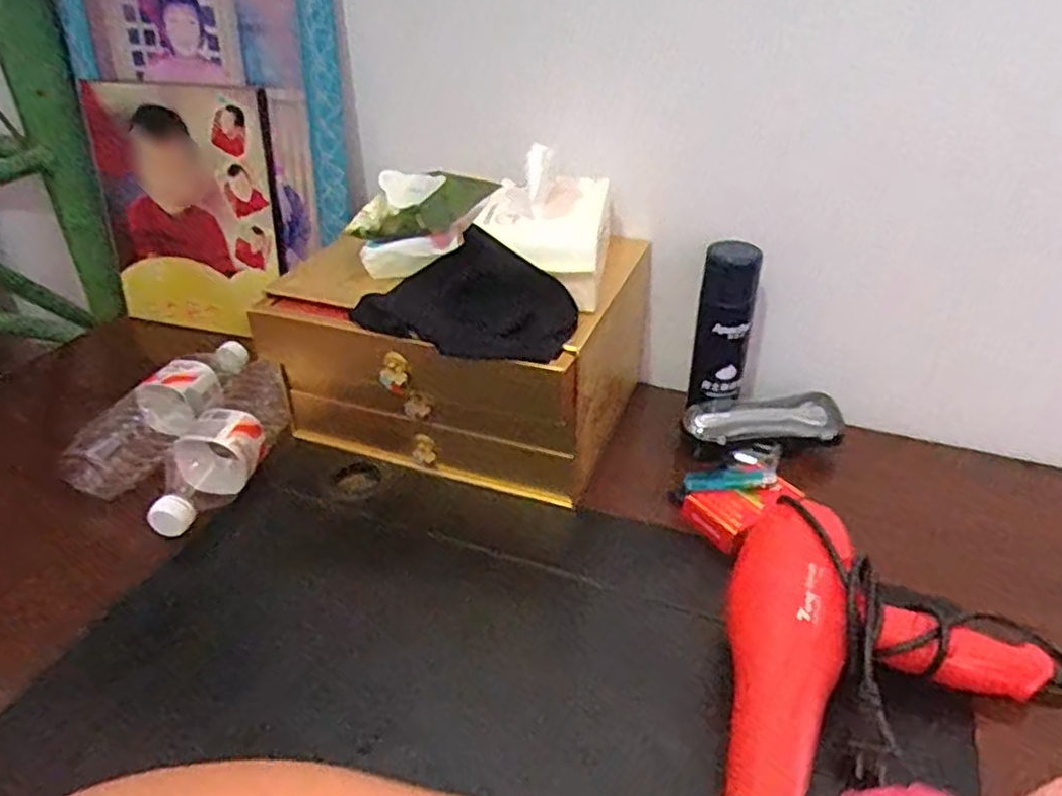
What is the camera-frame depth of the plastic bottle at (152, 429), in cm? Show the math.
Edges: (70, 485), (245, 347)
Real span across the view ≈ 22.3 cm
Span in pixels = sqrt((245 - 70)^2 + (485 - 347)^2) = 223 px
Focal length ≈ 740 px
Depth = focal length * real span / span in pixels = 740 * 22.3 / 223 = 74.0 cm
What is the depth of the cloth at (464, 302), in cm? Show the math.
Edges: (366, 294), (557, 356)
Real span across the view ≈ 16.2 cm
Span in pixels = sqrt((557 - 366)^2 + (356 - 294)^2) = 201 px
Depth = focal length * real span / span in pixels = 740 * 16.2 / 201 = 59.6 cm
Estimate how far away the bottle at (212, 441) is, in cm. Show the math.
Edges: (285, 380), (150, 527)
Real span across the view ≈ 18.5 cm
Span in pixels = sqrt((285 - 150)^2 + (527 - 380)^2) = 200 px
Depth = focal length * real span / span in pixels = 740 * 18.5 / 200 = 68.5 cm
